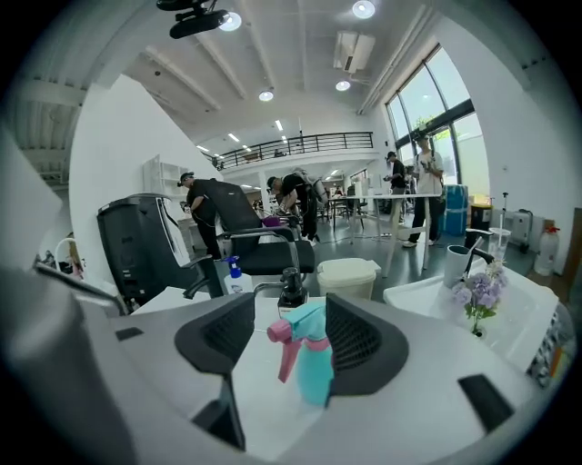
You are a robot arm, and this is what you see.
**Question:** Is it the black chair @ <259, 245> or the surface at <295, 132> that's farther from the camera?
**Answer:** The surface at <295, 132>

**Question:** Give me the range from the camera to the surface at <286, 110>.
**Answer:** Roughly 14.8 ft

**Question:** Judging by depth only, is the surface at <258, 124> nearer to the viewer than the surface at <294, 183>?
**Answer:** Nope

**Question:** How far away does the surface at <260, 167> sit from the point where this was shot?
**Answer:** Roughly 17.5 ft

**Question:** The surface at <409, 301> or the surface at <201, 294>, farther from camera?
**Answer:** The surface at <201, 294>

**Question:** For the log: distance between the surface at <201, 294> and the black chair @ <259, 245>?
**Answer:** Roughly 2.2 ft

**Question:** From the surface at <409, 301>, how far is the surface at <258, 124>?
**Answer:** Roughly 21.6 ft

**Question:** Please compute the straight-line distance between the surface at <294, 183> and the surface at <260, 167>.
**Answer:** Roughly 13.2 ft

